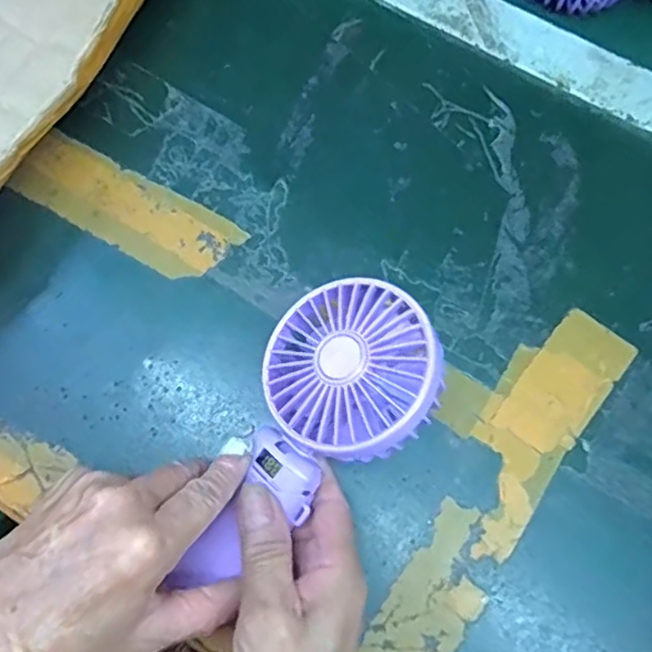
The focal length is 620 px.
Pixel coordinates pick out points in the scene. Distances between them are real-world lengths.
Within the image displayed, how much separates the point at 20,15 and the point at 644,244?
0.432 meters

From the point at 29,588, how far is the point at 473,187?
322mm

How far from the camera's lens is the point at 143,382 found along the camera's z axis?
1.161ft

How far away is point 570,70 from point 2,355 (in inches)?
15.77

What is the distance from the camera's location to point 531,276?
0.378 metres

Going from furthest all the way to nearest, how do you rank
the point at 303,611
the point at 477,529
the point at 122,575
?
the point at 477,529, the point at 303,611, the point at 122,575

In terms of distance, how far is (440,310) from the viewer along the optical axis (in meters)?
0.371

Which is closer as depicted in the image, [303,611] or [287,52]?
[303,611]

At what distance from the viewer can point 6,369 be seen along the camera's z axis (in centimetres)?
35.5

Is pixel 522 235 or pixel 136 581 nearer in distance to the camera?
pixel 136 581

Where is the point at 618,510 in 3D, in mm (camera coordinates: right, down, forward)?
(159, 101, 346)

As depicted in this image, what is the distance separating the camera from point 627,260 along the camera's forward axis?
0.384m

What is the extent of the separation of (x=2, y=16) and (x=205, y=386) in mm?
293

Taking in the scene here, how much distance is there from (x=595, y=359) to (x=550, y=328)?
0.031 m

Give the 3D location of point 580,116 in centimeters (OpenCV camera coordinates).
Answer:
(16.4, -13.6, 40.6)

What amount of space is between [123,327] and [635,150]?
340mm

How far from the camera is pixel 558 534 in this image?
1.120 ft

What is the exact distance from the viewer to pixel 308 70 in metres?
0.411

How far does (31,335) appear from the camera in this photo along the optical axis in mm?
362

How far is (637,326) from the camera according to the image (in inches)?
14.69

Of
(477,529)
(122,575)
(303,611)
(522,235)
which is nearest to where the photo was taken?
(122,575)

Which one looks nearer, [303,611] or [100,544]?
[100,544]

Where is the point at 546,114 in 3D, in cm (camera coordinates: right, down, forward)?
(14.3, -13.8, 40.6)
